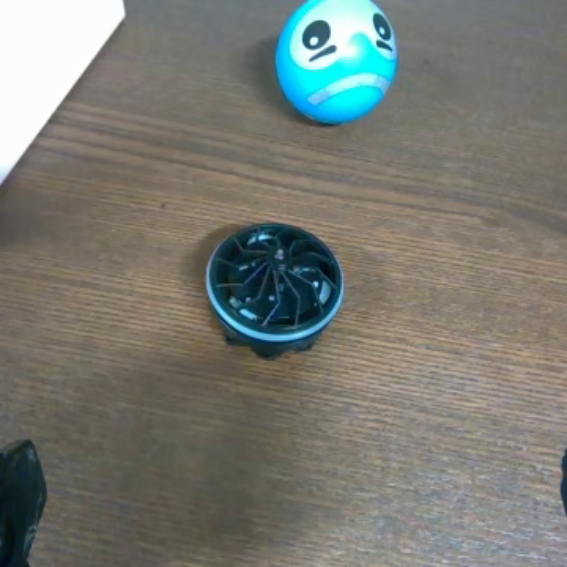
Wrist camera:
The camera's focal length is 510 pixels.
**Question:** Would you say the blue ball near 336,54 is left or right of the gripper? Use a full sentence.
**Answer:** The blue ball near 336,54 lies to the gripper's right.

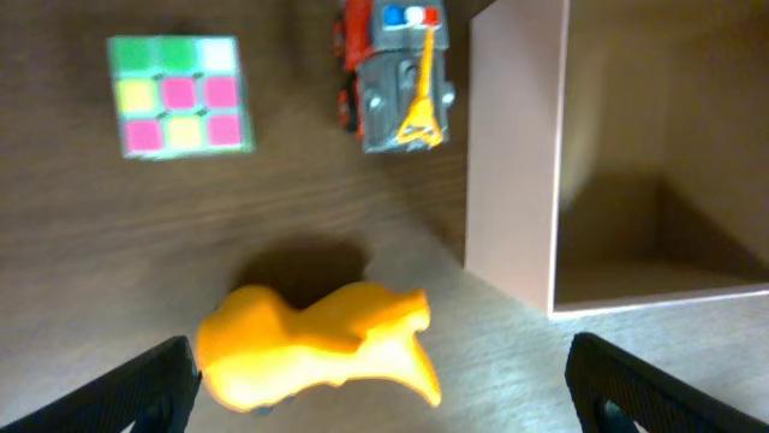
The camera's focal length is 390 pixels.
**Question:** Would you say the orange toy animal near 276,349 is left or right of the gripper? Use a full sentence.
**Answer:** The orange toy animal near 276,349 lies to the gripper's left.

